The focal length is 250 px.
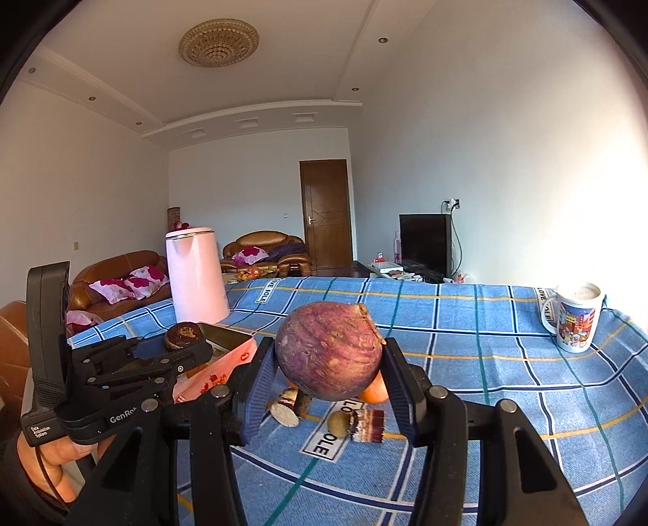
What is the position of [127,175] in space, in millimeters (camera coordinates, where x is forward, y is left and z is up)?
(2574, 2975, 1541)

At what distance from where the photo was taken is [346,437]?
206 millimetres

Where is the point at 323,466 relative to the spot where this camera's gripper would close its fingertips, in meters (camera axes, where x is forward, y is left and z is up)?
(0.042, 0.004, -0.127)

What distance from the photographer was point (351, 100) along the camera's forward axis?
306.4cm

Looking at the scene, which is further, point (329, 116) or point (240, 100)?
point (329, 116)

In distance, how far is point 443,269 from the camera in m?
1.595

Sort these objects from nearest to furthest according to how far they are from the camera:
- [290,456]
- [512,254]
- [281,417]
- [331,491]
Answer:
[331,491] < [290,456] < [281,417] < [512,254]

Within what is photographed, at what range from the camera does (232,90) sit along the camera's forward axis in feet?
8.109

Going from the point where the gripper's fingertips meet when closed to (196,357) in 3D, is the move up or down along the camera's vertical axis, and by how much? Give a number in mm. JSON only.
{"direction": "down", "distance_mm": 25}

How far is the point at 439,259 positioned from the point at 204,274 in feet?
5.139

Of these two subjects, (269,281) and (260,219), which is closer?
(269,281)

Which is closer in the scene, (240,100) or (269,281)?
(269,281)

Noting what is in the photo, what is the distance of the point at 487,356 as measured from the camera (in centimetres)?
29.3

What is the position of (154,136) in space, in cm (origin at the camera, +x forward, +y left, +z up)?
(294.1, 292.8, 240.4)

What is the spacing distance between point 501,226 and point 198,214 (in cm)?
451.1

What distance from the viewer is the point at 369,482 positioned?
0.150 metres

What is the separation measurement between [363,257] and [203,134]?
367.0 cm

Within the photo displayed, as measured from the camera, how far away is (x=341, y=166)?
434.9cm

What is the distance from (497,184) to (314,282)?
129.6 cm

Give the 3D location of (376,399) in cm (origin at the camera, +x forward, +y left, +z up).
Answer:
(24.2, -5.3, -13.1)

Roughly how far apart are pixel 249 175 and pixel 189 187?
3.877 feet

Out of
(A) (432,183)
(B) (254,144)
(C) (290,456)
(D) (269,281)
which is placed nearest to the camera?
(C) (290,456)

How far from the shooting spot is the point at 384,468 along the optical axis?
16.3 centimetres

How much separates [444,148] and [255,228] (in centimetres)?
346.5

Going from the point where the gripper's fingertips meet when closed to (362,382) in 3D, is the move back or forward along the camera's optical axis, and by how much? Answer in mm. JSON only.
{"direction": "back", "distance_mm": 34}

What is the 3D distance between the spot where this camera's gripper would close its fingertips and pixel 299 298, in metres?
0.426

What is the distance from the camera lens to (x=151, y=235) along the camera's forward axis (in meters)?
3.321
